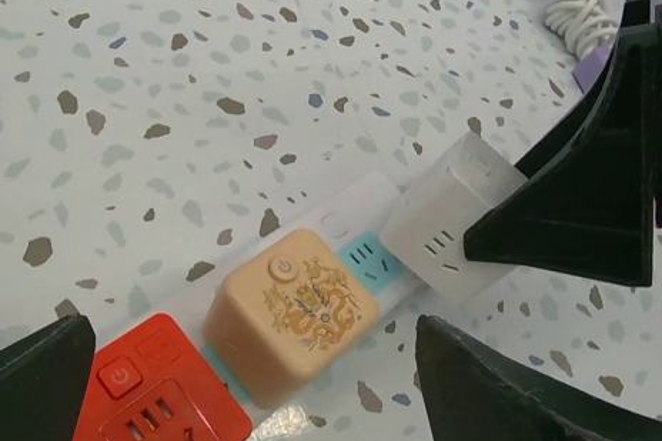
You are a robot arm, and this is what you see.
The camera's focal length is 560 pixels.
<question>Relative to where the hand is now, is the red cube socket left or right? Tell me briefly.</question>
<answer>It's left for the red cube socket.</answer>
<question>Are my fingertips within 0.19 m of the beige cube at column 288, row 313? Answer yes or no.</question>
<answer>yes</answer>
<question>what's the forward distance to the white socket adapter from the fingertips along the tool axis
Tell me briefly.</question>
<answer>Close to 0.119 m.</answer>
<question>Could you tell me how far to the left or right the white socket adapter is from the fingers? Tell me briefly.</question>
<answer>About 0.100 m right.</answer>
